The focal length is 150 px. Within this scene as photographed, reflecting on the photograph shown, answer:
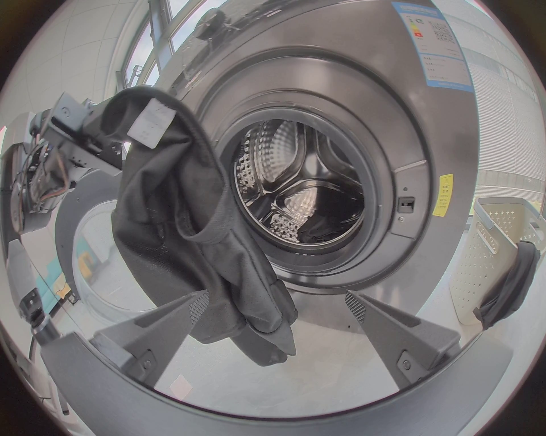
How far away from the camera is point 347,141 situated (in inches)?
5.75

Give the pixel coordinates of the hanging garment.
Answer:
(187, 227)

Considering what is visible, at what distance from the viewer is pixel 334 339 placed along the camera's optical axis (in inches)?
14.80

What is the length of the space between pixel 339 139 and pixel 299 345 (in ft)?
1.895

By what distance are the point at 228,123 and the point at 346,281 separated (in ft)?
1.211

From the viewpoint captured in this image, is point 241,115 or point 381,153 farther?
point 241,115

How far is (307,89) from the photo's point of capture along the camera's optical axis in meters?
0.137

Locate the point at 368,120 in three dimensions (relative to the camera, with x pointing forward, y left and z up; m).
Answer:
(0.127, -0.105, 0.107)

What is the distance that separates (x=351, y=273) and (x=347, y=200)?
29.9cm

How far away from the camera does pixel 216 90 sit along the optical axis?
7.12 inches

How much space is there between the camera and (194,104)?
203 mm

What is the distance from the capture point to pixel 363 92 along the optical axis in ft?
0.367

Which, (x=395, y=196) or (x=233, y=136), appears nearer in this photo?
(x=395, y=196)

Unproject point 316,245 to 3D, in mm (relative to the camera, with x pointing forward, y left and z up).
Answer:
(353, -105, -70)

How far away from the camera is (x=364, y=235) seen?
196 millimetres

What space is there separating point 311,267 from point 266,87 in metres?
0.323

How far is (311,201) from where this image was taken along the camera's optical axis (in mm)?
550

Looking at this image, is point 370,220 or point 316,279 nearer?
point 370,220
